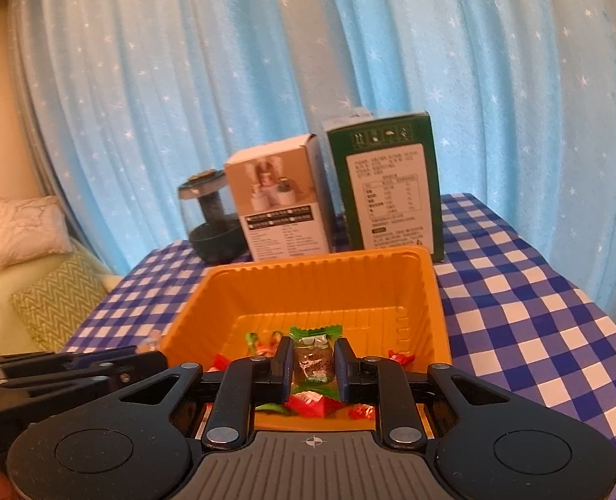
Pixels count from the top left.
Can you tell how far the green-wrapped candy @ <314, 355> is from the camera, in centimeters?
12.9 centimetres

Is it more than 44 centimetres from the camera to the spot at <153, 130>?
Yes

The green-wrapped candy @ <314, 355> to the spot at <155, 458>, how far, in centimeters?
9.1 centimetres

